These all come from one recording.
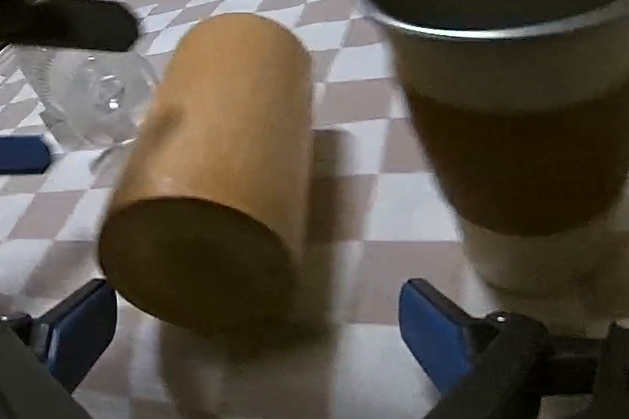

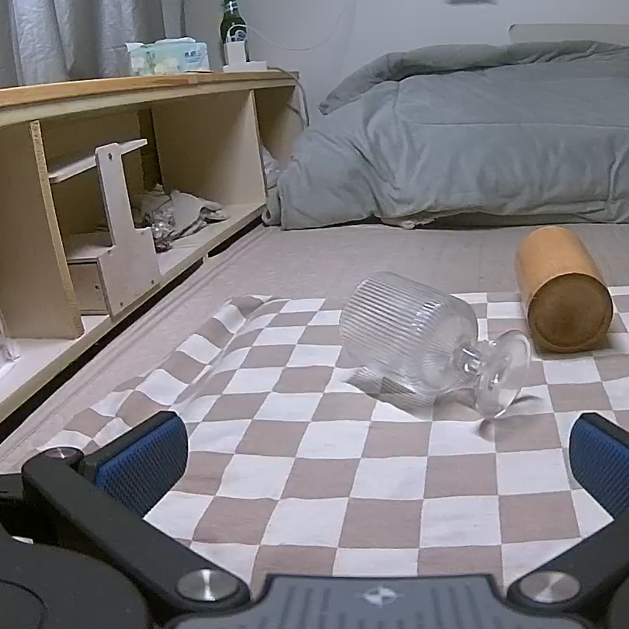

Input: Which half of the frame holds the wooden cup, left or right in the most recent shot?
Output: right
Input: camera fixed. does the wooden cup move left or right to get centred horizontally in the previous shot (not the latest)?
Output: right
